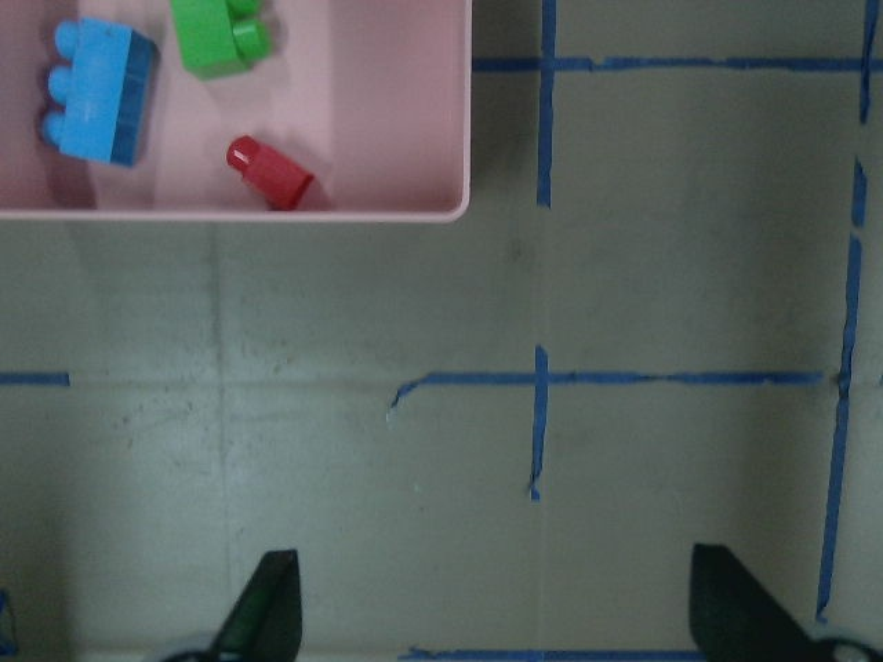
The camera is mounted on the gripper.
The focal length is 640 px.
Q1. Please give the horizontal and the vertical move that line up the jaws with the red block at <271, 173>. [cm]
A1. left by 13.5 centimeters / up by 13.6 centimeters

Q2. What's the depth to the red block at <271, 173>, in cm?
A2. about 45.2 centimeters

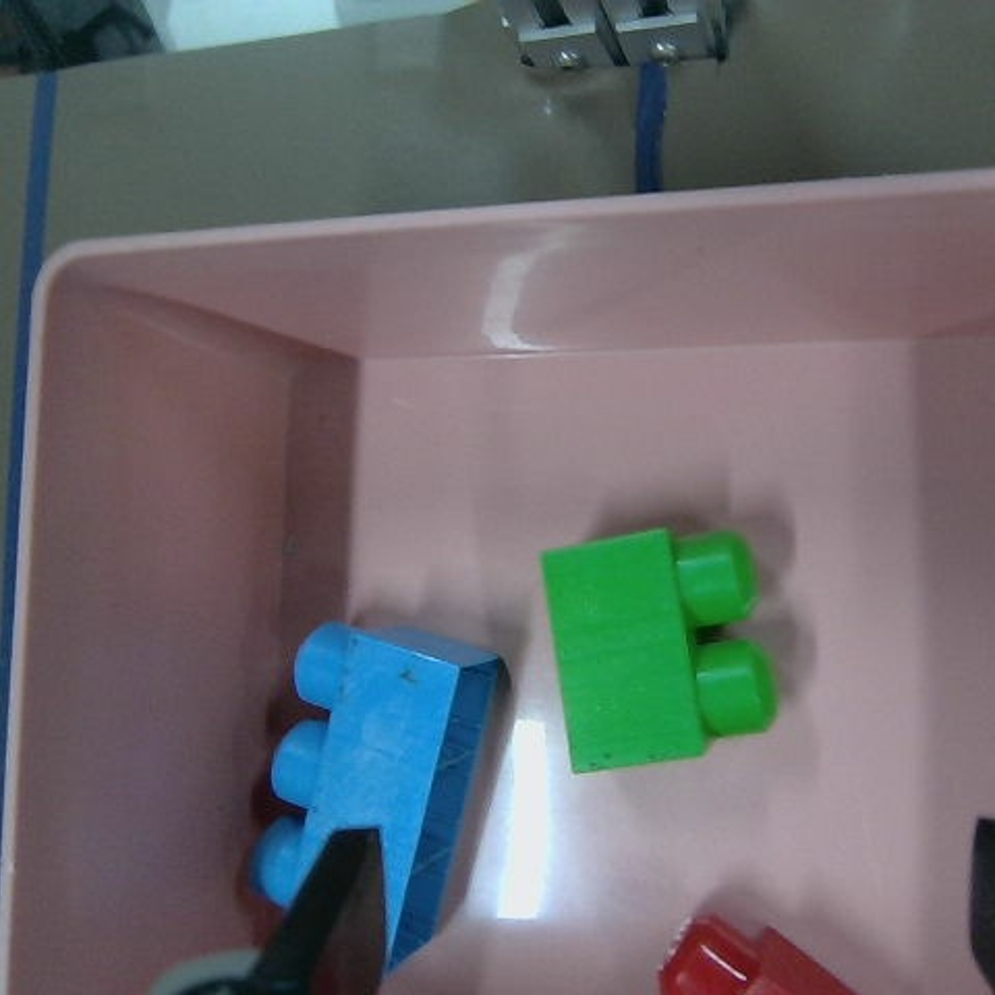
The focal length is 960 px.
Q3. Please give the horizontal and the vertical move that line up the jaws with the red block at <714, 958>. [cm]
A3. right by 1.9 centimeters / down by 8.0 centimeters

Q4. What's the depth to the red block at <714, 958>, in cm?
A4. about 26.5 centimeters

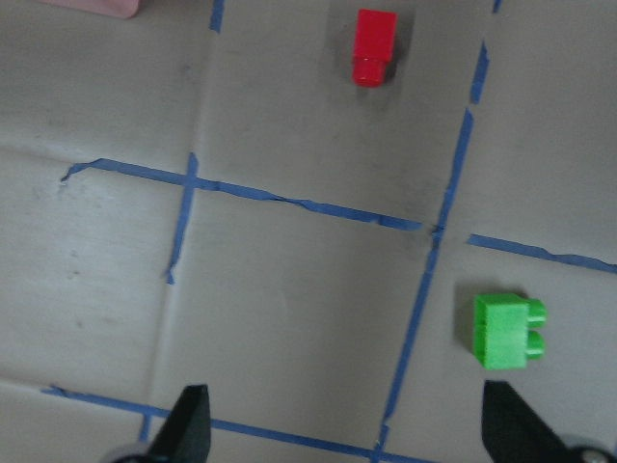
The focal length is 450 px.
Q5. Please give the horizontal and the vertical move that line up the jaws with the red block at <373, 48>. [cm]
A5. right by 3.9 centimeters / up by 18.3 centimeters

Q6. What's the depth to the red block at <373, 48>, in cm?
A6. about 36.6 centimeters

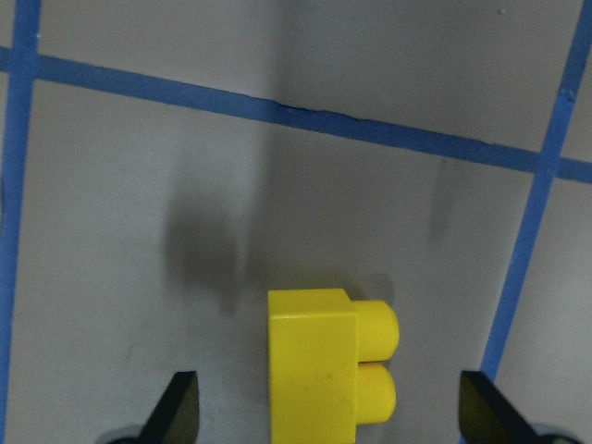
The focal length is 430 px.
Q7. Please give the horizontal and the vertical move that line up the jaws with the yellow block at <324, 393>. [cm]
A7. left by 0.2 centimeters / down by 1.8 centimeters

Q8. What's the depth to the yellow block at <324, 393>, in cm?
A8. about 18.4 centimeters

